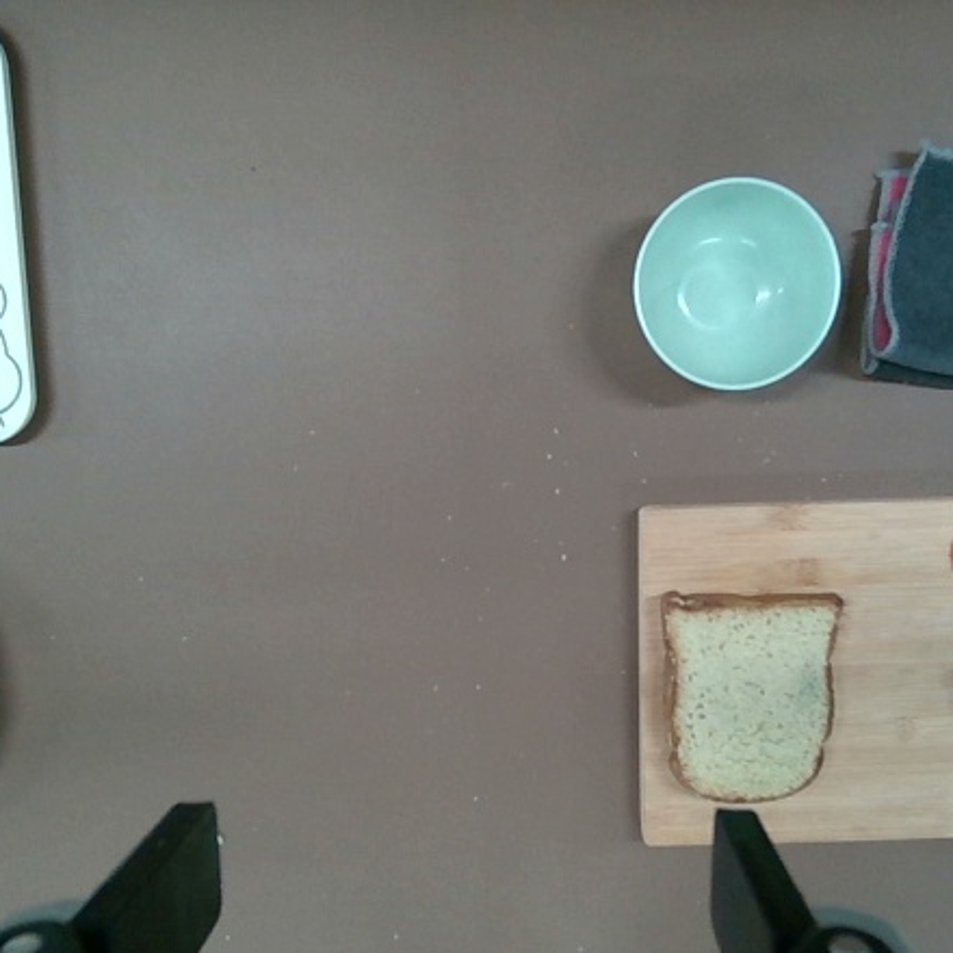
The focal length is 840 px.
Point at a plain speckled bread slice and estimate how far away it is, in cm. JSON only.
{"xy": [752, 694], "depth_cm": 55.3}
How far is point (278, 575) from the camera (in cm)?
57.1
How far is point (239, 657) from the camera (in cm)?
58.1
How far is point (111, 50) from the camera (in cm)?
52.0
